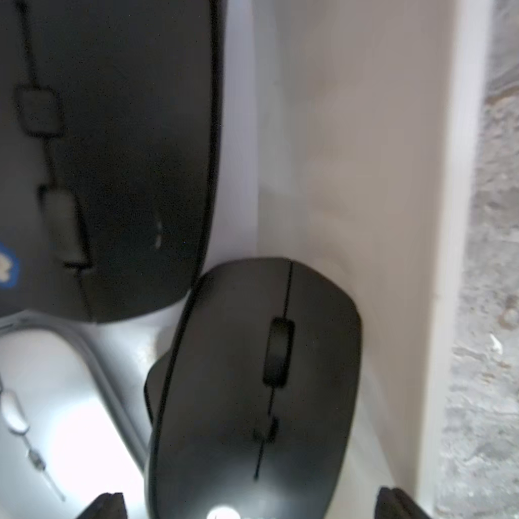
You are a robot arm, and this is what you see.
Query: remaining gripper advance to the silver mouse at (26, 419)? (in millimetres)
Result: 25mm
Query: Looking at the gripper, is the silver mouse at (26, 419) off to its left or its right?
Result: Left
